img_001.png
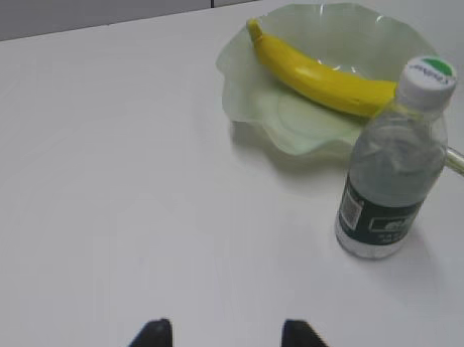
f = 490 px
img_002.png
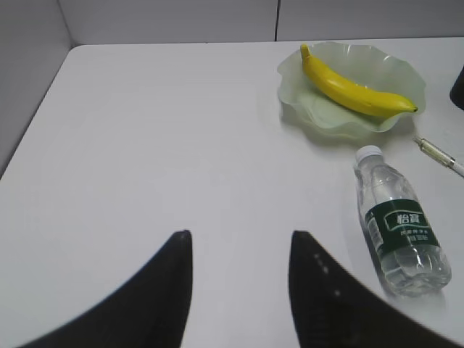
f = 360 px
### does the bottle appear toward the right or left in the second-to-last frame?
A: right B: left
A: right

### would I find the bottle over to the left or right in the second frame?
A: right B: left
A: right

